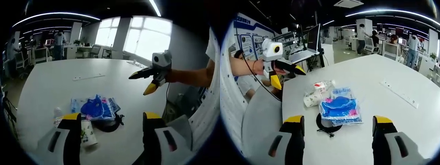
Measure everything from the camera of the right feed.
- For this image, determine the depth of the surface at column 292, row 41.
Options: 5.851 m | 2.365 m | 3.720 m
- 3.720 m
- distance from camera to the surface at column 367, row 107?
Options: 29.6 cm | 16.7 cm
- 29.6 cm
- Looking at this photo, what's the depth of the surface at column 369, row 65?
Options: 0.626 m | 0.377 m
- 0.626 m
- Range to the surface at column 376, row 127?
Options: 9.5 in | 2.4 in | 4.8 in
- 2.4 in
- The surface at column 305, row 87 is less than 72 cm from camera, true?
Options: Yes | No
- Yes
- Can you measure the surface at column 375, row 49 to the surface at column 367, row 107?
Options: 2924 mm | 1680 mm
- 2924 mm
